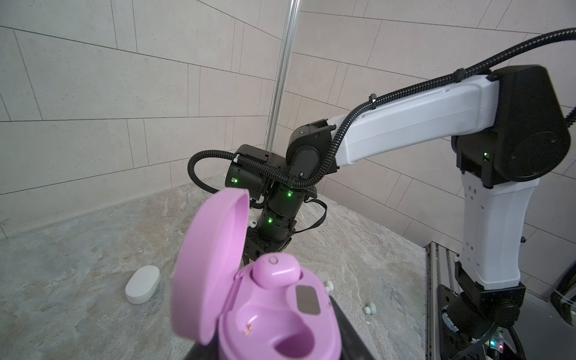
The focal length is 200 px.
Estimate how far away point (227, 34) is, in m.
0.587
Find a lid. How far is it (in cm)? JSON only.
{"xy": [213, 246], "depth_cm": 6.6}
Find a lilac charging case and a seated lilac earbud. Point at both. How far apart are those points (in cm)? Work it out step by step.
Lilac charging case: pixel (267, 304), depth ≈ 7.3 cm
Seated lilac earbud: pixel (277, 266), depth ≈ 8.5 cm
Offset in the image plane ≈ 0.9 cm
Depth offset = 8.5 − 7.3 = 1.2 cm
Total distance = √(offset in the image plane² + depth offset²) = √(0.9² + 1.2²) = 1.5 cm
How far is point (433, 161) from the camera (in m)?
0.623
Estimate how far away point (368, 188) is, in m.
0.760
